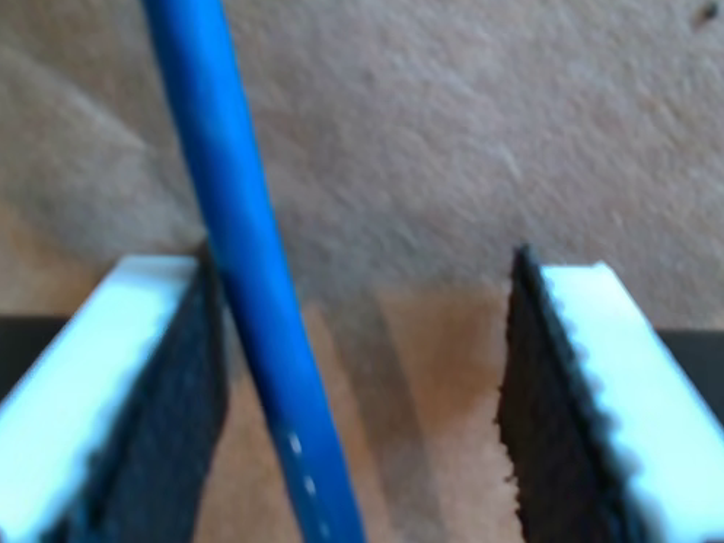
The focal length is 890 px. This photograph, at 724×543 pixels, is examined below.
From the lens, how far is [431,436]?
11.7 cm

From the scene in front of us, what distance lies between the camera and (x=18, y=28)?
3.78 inches

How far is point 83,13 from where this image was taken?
95 millimetres

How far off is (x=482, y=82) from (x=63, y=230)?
51 mm

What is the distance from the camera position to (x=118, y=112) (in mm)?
100

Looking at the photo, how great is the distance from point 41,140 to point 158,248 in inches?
0.68

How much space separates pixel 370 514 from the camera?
0.400 ft

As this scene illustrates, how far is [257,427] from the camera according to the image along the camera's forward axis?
11.7cm

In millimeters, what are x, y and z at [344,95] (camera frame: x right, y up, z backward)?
(-2, 20, -99)

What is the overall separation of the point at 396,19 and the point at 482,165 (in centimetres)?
1.9

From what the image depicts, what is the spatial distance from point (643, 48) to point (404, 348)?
0.045 meters

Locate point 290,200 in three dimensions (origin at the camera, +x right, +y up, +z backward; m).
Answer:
(-0.008, 0.008, -0.103)

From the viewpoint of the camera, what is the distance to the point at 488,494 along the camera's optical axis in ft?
0.396

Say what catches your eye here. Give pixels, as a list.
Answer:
- cable [251, 304]

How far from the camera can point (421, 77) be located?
0.322 feet
